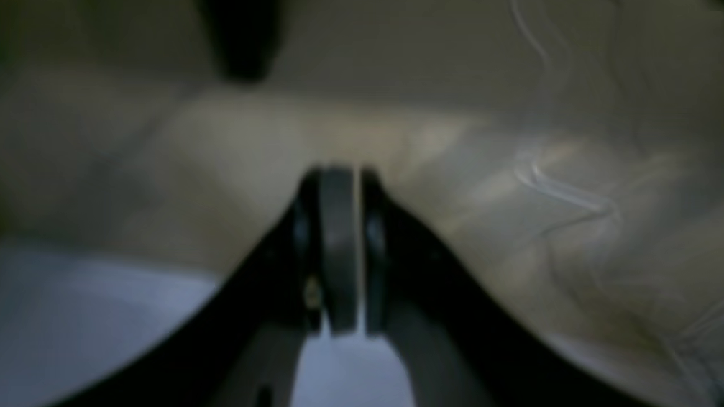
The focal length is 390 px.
Q: Compare pixel 132,340 with pixel 418,61: which one is closer to the camera?
A: pixel 418,61
Q: Check whether pixel 144,3 lies at a greater depth than pixel 67,200.
A: No
Q: Depth to pixel 588,60, please. In cm, please.
A: It's about 69.6 cm away.
